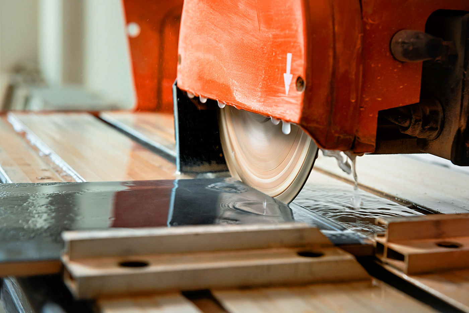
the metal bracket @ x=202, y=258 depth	121 centimeters.
